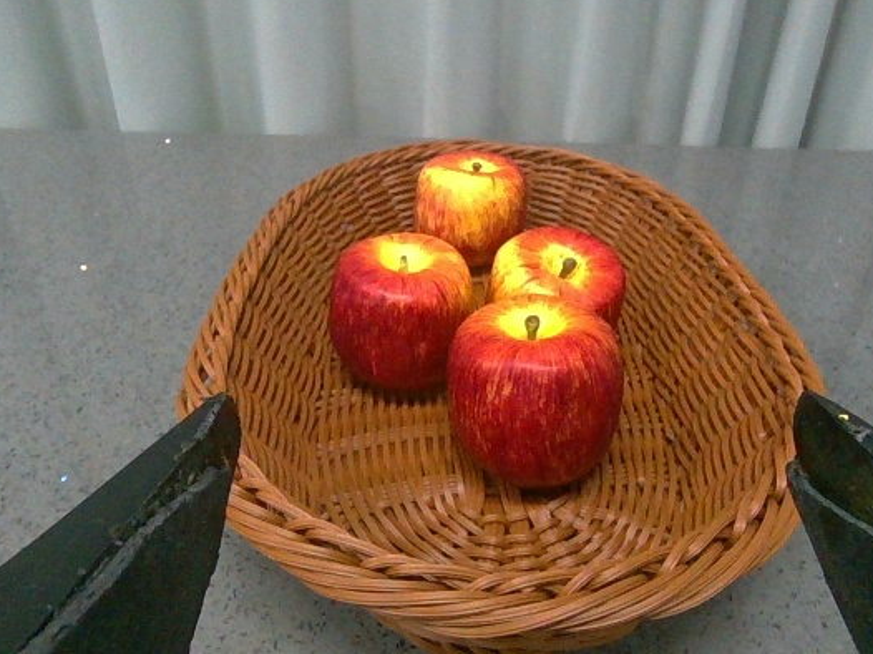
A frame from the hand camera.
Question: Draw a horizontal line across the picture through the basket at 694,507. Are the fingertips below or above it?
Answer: above

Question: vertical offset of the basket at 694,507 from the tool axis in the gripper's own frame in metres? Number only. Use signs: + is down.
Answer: 0.133

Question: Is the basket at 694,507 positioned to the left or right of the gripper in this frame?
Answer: right

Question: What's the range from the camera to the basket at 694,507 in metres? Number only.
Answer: 0.248

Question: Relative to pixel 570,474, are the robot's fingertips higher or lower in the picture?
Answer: higher

